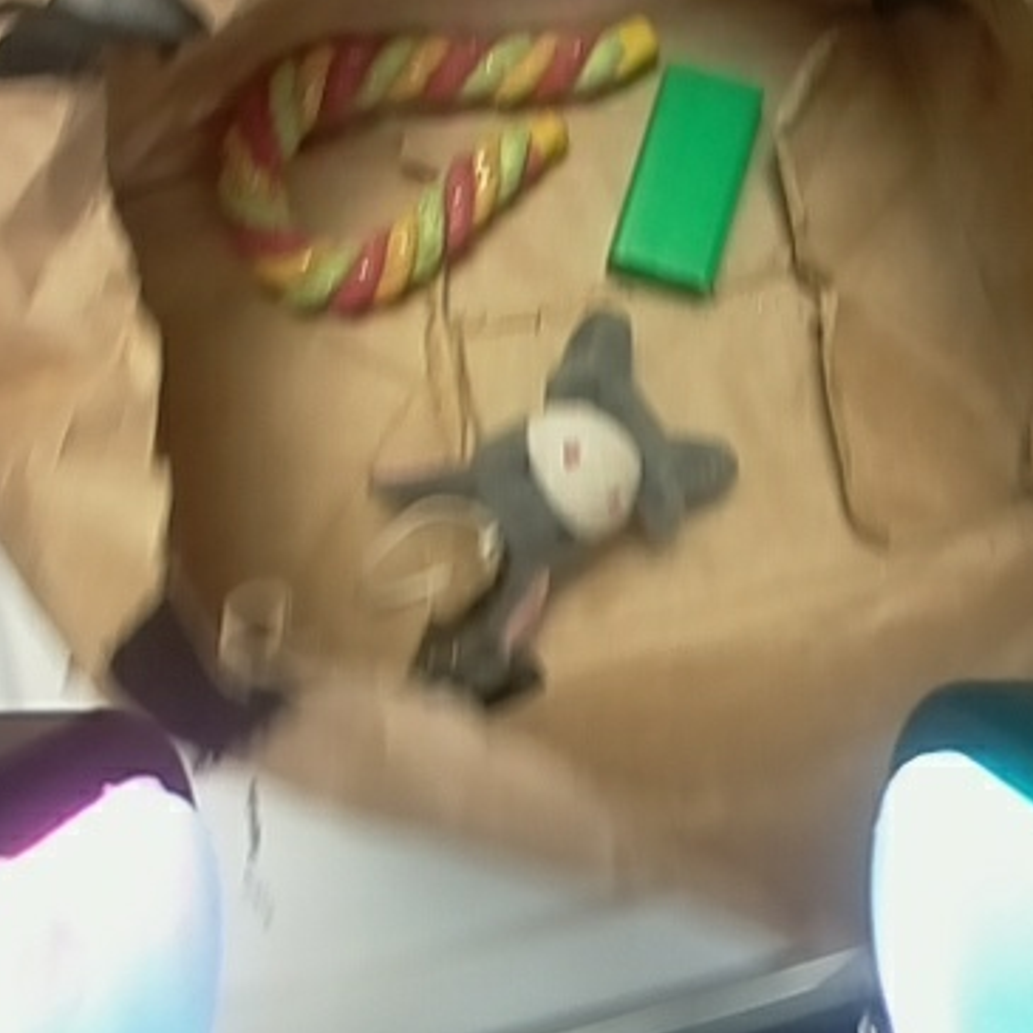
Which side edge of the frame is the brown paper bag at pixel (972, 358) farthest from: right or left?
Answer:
left
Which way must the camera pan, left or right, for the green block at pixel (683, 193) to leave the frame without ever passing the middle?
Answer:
left
